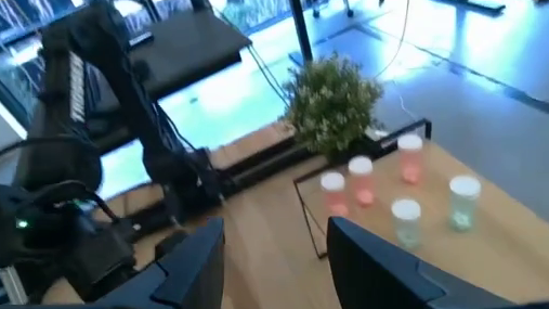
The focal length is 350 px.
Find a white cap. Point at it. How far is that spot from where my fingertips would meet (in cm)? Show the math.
Where the fingertips would meet: at (282, 229), depth ≈ 10.9 cm
White cap: at (406, 209), depth ≈ 33.9 cm
Ahead = object depth − fingertip depth = 33.9 − 10.9 = 23.0 cm
Right of the fingertips ≈ 14.2 cm
Down from the fingertips ≈ 2.0 cm
Straight-line distance = √(ahead² + right² + down²) = √(23.0² + 14.2² + 2.0²) = 27.1 cm
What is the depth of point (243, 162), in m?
0.783
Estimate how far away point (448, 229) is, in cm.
37.7
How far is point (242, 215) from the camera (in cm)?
69.3
